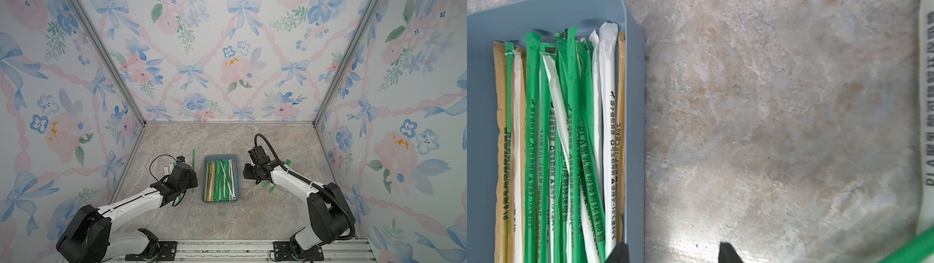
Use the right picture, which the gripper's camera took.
Please tell me if, in the camera image, the end effector must shift up or down to be aimed at the white straw seen at column 931, row 138. Tell me briefly. -> Shift up, then it points at the white straw seen at column 931, row 138.
Report the distance the white straw seen at column 931, row 138 lies ahead of the fingertips along the gripper's heading. Use cm. Roughly is fine. Tell me briefly. -> The white straw seen at column 931, row 138 is 5 cm ahead.
To center the gripper on the white straw seen at column 931, row 138, go left or right? Tell me briefly. -> right
